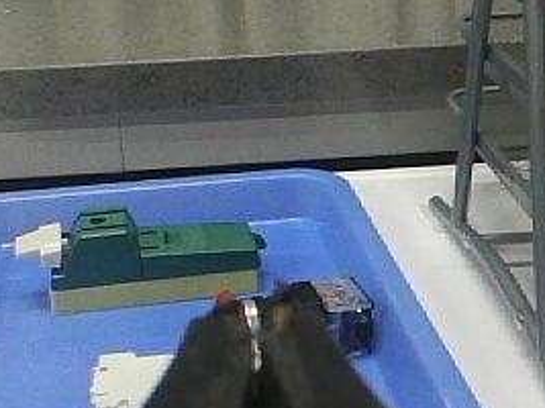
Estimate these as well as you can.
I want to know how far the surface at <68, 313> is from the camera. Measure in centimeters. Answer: 56.9
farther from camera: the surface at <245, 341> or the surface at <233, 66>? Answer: surface at <233, 66>
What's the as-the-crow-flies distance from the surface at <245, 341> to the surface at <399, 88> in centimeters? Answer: 65.1
